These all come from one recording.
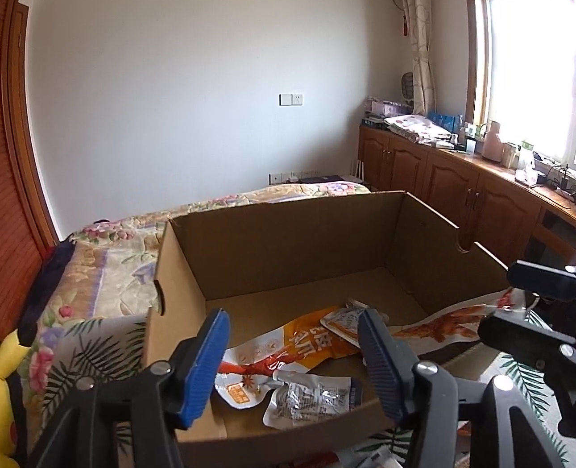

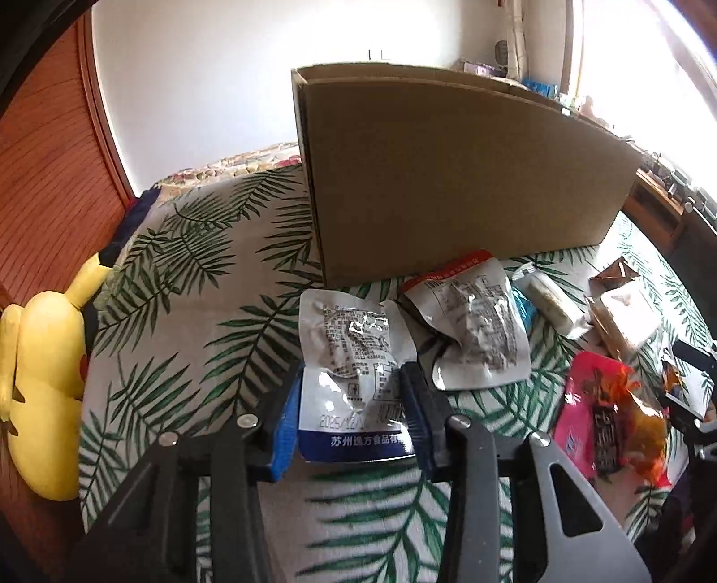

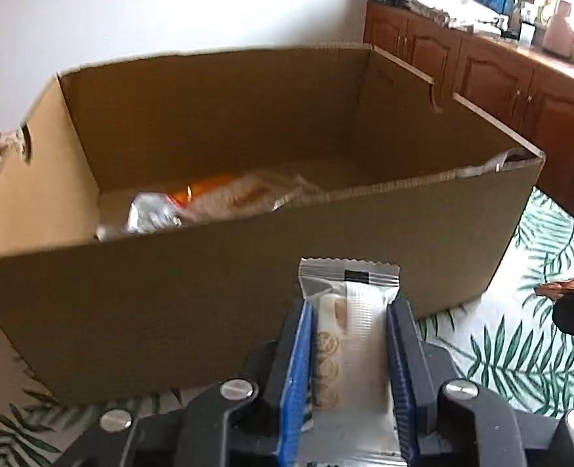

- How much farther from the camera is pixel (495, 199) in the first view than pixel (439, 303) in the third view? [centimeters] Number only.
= 79.5
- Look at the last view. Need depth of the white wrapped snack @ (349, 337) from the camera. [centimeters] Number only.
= 10.9
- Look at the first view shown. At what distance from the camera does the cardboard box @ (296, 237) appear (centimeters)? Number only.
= 32.8
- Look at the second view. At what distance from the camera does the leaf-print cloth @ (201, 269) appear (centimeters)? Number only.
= 18.9
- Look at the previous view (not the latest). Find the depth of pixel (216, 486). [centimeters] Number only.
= 4.7
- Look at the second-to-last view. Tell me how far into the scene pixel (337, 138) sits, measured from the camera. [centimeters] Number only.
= 9.7
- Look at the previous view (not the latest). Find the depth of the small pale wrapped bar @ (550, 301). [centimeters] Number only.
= 14.7
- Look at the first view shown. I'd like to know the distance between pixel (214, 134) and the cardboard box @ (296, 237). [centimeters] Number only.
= 164.8
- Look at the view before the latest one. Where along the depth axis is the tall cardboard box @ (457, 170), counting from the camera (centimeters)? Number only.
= 11.9
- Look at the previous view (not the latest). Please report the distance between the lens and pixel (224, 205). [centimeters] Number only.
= 24.9
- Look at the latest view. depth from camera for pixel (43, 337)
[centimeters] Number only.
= 15.6
